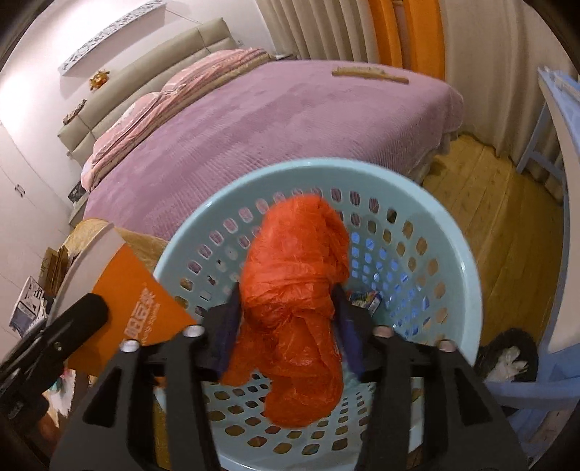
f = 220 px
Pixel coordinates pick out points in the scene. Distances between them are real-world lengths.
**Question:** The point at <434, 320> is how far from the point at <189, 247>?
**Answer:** 23.4 cm

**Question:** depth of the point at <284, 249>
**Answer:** 10.5 cm

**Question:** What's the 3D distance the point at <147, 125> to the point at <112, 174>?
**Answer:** 40.6 cm

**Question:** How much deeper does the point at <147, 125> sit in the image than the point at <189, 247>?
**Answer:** 94.1 cm

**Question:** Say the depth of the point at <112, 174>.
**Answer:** 104.6 cm

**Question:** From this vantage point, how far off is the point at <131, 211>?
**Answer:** 63.6 cm

